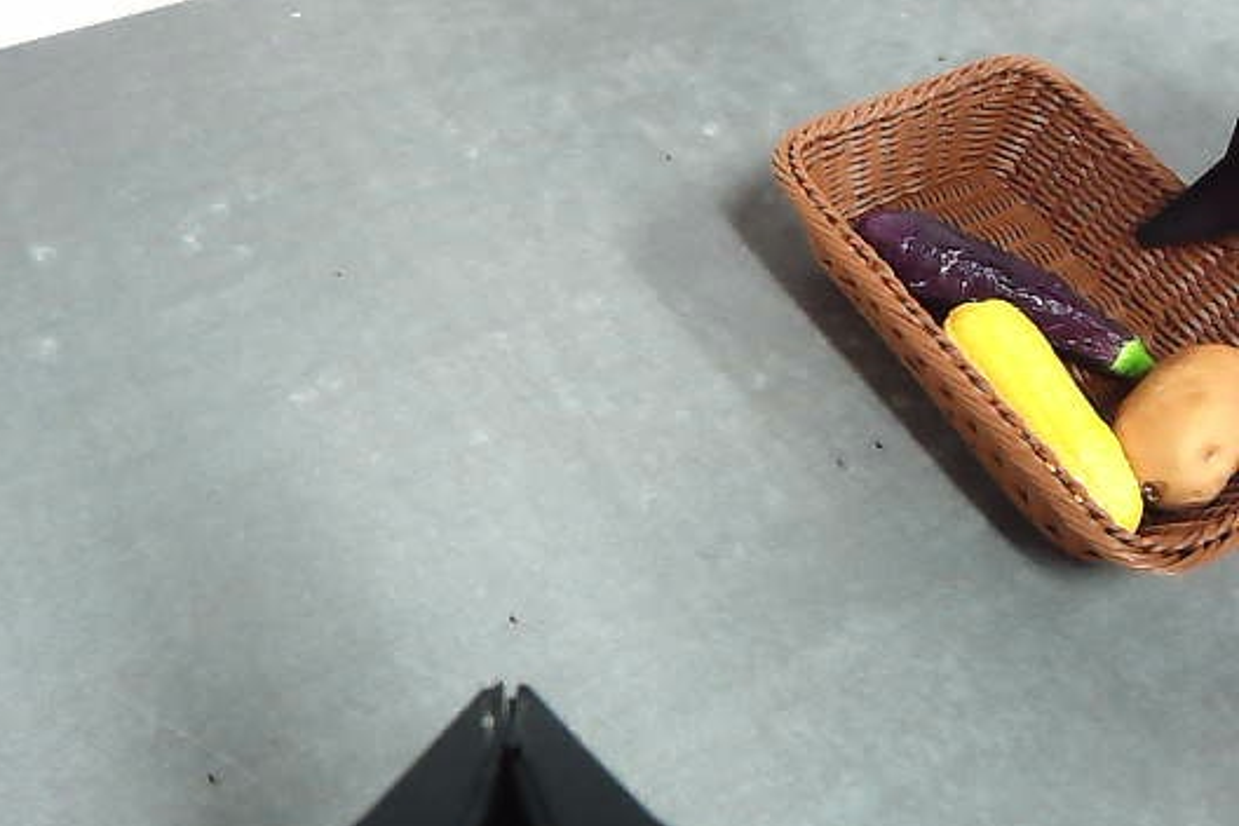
In real life, the yellow oblong vegetable is about 5.0 inches long.
Measured point to point, the yellow oblong vegetable at [991, 334] and the tan potato at [1179, 421] are 3.5 inches apart.
